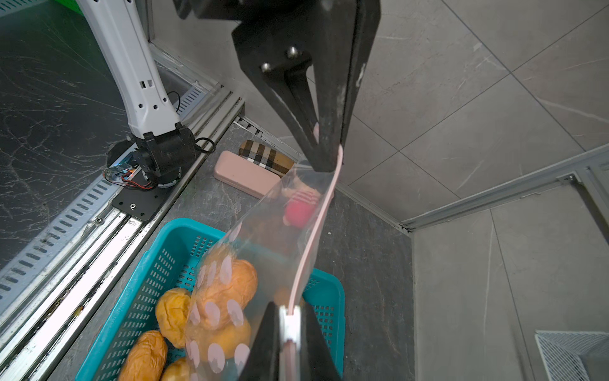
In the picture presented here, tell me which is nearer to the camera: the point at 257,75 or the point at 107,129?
the point at 257,75

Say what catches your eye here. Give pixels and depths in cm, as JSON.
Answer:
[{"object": "white slider", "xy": [290, 325], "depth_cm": 7.6}]

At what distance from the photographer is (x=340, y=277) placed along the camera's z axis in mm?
554

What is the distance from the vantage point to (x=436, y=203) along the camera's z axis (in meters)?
0.702

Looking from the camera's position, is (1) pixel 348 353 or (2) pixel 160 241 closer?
(2) pixel 160 241

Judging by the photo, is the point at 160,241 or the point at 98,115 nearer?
the point at 160,241

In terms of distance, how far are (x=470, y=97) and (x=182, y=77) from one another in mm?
699

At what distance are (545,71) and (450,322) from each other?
554 mm

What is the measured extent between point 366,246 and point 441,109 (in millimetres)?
382

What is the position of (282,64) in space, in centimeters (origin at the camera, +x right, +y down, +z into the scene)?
(-0.6, -6.2, 11.2)

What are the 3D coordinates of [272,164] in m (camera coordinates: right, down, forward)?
(-0.055, -0.065, 0.561)

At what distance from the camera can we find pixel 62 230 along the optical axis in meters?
0.351

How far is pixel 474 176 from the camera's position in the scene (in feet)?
1.945

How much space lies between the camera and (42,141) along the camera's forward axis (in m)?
0.383

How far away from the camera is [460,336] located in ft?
1.723

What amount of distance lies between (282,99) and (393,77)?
0.465 meters

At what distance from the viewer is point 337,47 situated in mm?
92

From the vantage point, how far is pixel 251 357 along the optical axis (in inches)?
2.44
